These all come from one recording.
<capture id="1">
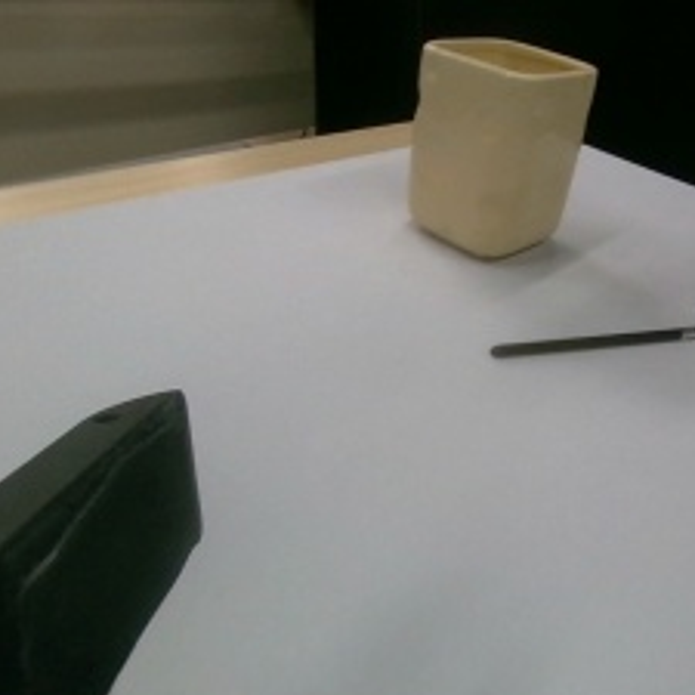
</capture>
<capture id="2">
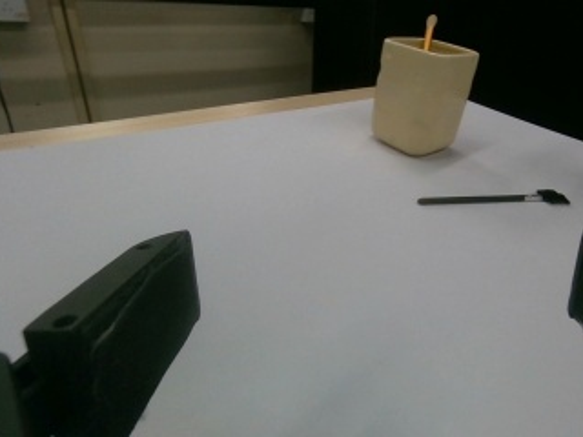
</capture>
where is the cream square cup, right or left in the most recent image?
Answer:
Right.
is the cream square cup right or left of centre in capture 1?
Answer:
Right.
